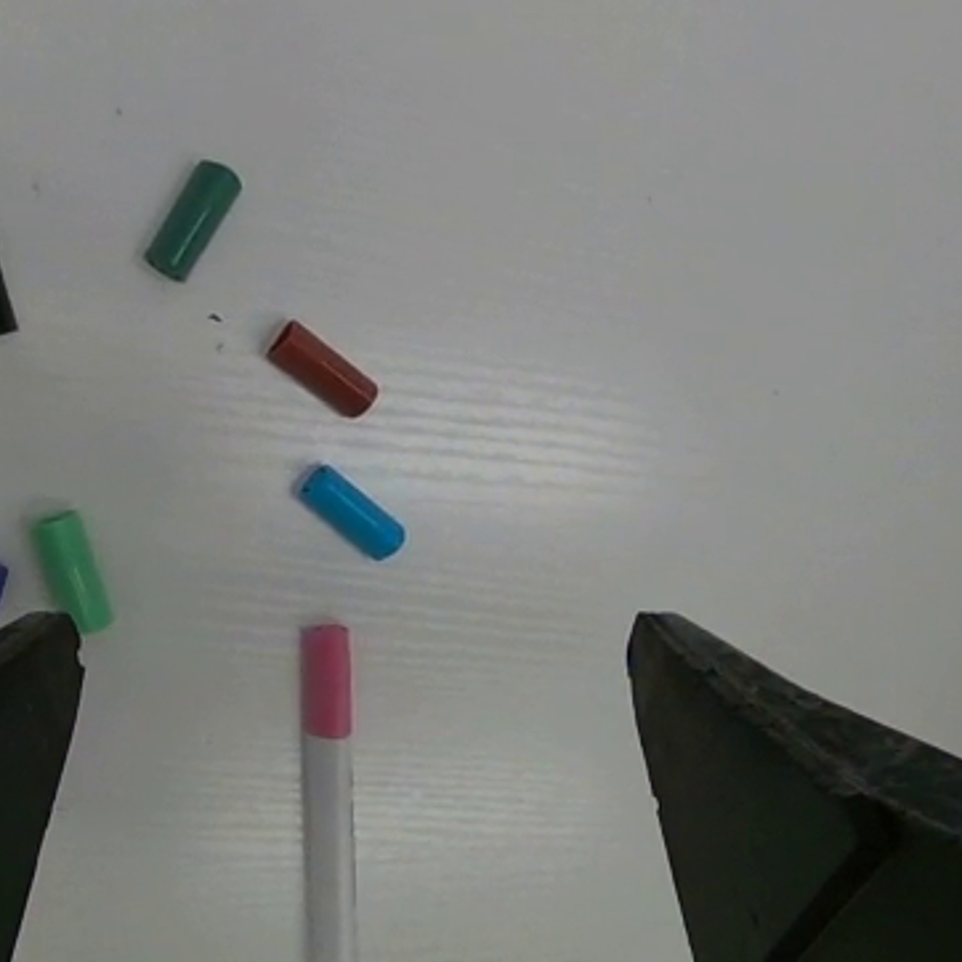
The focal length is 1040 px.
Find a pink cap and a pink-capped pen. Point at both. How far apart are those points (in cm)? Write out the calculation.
Pink cap: pixel (322, 641), depth: about 28.9 cm
Pink-capped pen: pixel (328, 814), depth: about 29.5 cm
Gap in the image plane: about 5.0 cm
Depth gap = 29.5 - 28.9 = 0.6 cm
Straight-line distance = sqrt(gap in the image plane^2 + depth gap^2) = sqrt(5.0^2 + 0.6^2) = 5.0 cm
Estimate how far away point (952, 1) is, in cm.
36.5
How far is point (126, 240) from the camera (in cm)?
26.4
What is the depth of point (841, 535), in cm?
36.6
